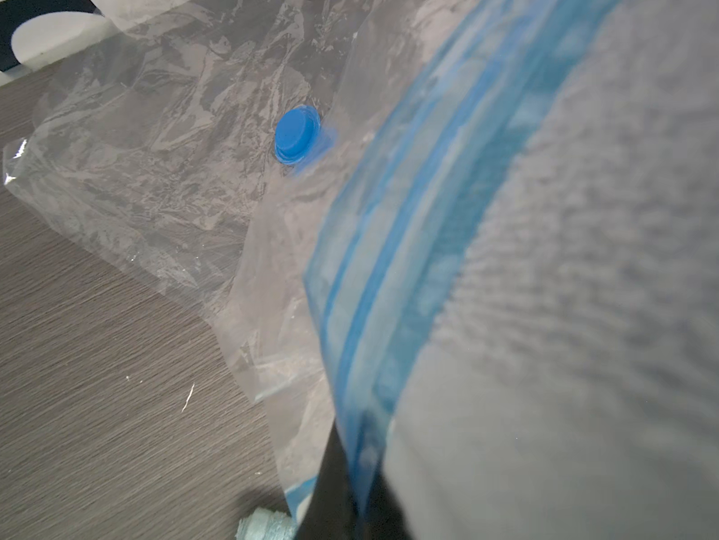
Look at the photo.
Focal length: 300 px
* **point (12,310) depth value:** 26 cm
* **viewer distance to the vacuum bag at pixel (153,177):** 28 cm
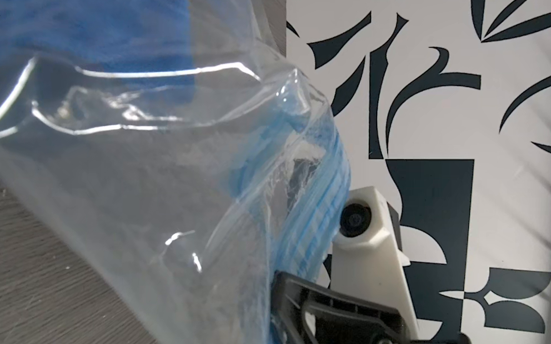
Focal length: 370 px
* **point (538,110) depth value:** 58 cm
* **viewer distance to point (546,324):** 59 cm
